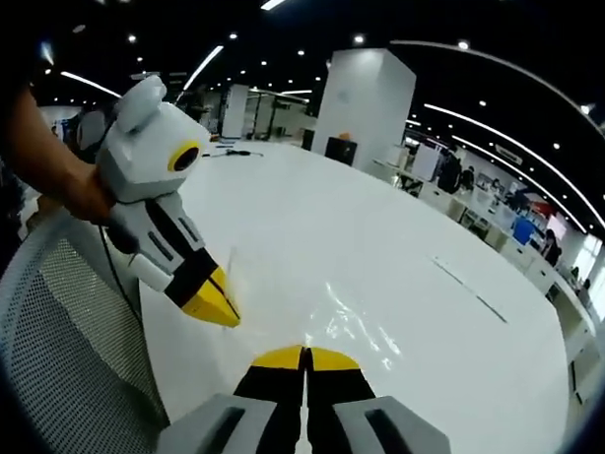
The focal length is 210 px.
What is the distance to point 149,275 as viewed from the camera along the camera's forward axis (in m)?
0.104

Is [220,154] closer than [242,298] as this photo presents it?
No

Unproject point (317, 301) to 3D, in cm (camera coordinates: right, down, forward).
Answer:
(2.1, 10.3, 27.2)

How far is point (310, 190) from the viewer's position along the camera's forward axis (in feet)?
2.246

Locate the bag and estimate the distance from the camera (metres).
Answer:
(355, 323), 0.249 metres

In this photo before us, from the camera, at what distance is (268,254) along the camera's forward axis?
1.123 feet

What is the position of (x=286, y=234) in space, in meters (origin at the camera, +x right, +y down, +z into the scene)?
(-0.032, 0.016, 0.410)

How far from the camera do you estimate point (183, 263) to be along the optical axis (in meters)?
0.131

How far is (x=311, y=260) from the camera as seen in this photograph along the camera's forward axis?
13.92 inches

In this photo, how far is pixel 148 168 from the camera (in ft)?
0.309

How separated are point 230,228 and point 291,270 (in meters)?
0.154

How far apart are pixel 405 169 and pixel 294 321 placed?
2326mm

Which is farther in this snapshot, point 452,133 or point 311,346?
point 452,133

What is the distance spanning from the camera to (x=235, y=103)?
426.2cm

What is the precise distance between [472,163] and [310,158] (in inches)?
201.17

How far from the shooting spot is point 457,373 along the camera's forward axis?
6.92 inches

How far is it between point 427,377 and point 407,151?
2.305 meters

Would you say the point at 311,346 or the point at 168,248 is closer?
the point at 168,248
